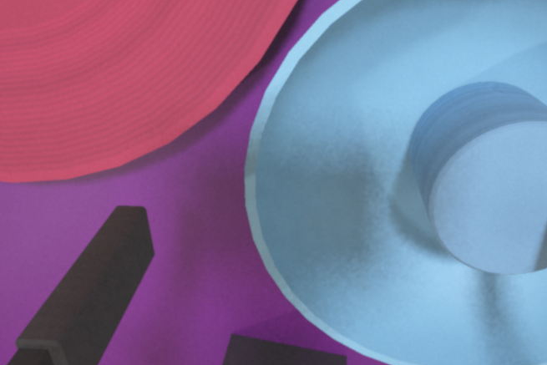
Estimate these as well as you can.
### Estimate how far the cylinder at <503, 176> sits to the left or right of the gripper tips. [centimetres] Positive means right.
+3.7

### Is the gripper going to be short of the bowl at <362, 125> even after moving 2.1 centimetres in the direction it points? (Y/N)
Y.

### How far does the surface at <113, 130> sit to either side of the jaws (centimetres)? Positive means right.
-7.5

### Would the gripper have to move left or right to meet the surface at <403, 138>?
right

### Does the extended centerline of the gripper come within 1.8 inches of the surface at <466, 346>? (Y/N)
N.

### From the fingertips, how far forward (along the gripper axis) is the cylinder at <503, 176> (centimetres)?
0.8

